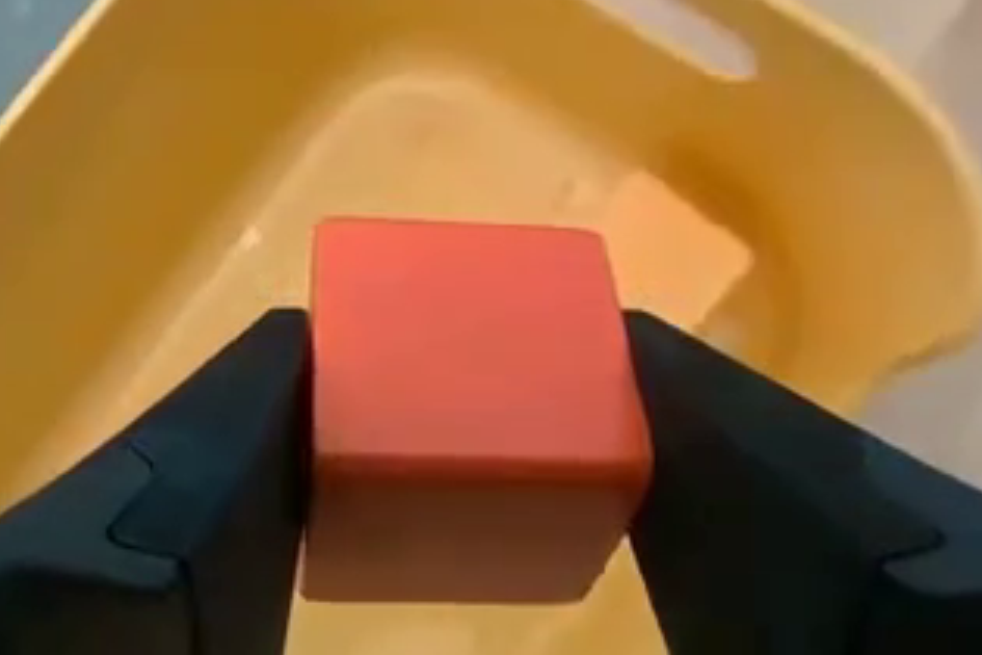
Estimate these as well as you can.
Question: Wider than 0.02 metres? I mean the small red cube.
[A] No [B] Yes
Answer: B

Question: How far from the camera would you say the small red cube is?
[A] 0.093 metres [B] 0.135 metres [C] 0.195 metres [D] 0.064 metres
Answer: A

Question: Work out how far the yellow bin located at (297, 95) is from the small red cube located at (472, 360).
[A] 0.147 metres [B] 0.100 metres
Answer: A

